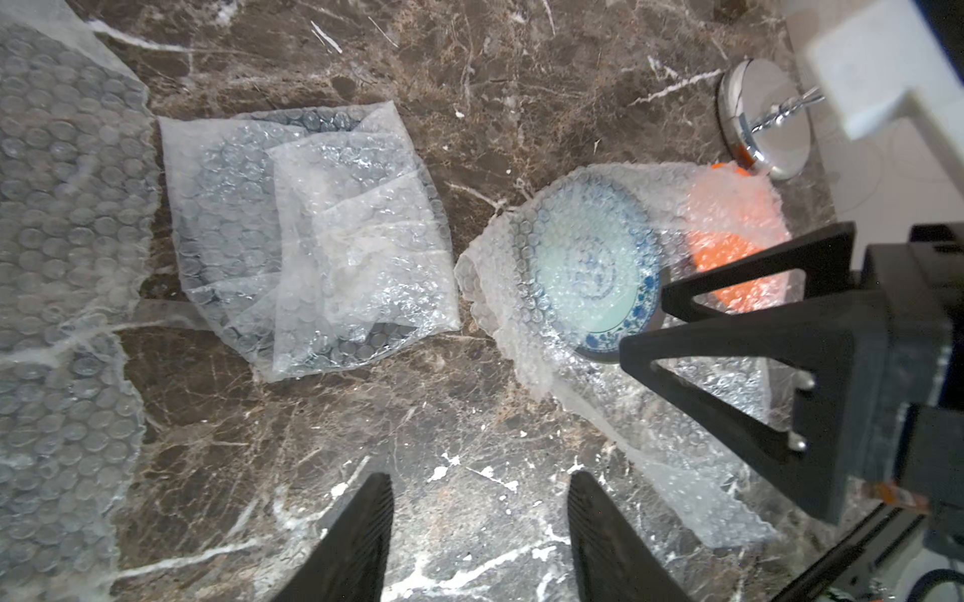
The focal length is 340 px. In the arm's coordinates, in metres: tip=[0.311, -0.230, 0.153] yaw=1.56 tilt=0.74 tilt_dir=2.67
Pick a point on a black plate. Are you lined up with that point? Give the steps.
Black plate: at (314, 120)
Going straight down, the gripper lands at: (398, 420)
Offset right in the picture ~ -0.062 m
Offset up in the picture ~ 0.172 m
Picture right, in the arm's axes = (cos(yaw), sin(yaw)) = (cos(1.56), sin(1.56)) = (0.011, 1.000)
Picture up, in the arm's axes = (-sin(yaw), cos(yaw)) = (-1.000, 0.011)
Move = offset right * picture right + offset up * picture up = -0.062 * (0.011, 1.000) + 0.172 * (-1.000, 0.011) = (-0.173, -0.060) m
Target = tip + move = (0.311, -0.230) + (-0.173, -0.060) = (0.138, -0.290) m
Length of the move = sqrt((-0.173)**2 + (-0.060)**2) = 0.183 m
Lined up (within 0.02 m)? 0.183 >= 0.02, so no
